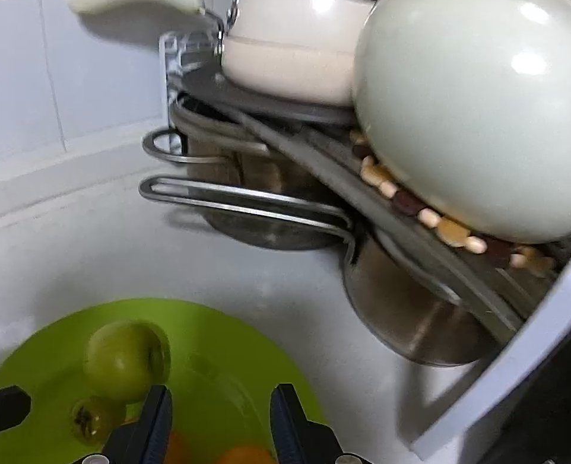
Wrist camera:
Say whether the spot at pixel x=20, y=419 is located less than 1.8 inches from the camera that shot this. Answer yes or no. No.
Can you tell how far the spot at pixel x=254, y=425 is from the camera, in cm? 19.2 centimeters.
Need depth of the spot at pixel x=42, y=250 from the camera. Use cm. 29.8 centimeters.
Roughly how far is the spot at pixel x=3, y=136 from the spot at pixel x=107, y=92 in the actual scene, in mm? 127 millimeters.
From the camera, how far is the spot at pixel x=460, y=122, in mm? 129 millimeters.
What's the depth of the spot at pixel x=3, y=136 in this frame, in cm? 30.6 centimeters.
